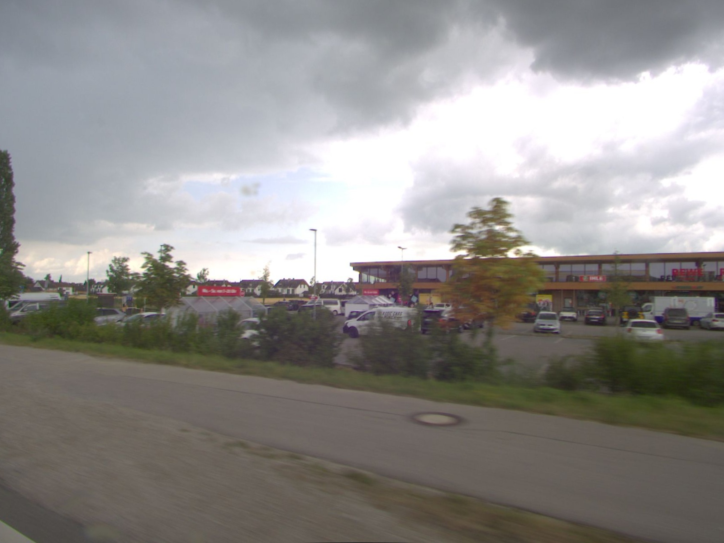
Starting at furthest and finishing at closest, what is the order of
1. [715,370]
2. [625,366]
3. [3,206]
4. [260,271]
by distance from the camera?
[3,206] > [260,271] > [625,366] > [715,370]

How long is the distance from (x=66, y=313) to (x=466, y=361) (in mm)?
17680

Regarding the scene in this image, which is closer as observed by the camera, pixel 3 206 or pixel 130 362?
pixel 130 362

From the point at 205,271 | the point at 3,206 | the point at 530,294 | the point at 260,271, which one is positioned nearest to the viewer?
the point at 530,294

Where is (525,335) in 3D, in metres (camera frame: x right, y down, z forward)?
(11.17, 4.19, 30.41)

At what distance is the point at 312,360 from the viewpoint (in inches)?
538

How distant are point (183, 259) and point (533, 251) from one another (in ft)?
49.2

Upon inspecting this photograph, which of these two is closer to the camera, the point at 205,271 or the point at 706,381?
the point at 706,381

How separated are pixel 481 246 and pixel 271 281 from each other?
32927 mm

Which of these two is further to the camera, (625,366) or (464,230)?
(464,230)

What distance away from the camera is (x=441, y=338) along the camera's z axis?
12819 mm

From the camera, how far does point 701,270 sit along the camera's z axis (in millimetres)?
52200

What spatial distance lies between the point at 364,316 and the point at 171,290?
37.4ft

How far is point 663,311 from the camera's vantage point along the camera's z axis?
44244mm

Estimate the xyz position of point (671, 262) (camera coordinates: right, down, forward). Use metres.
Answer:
(42.14, -1.17, 60.89)

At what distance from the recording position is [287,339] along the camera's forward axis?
509 inches

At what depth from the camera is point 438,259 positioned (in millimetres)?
74118

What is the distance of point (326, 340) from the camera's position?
46.7ft

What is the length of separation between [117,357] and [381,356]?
21.8 ft

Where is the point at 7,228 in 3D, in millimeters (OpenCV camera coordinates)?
(-39483, -4607, 49188)

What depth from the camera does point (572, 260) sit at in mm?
65768

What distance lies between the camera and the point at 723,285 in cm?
5111

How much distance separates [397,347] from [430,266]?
227 ft
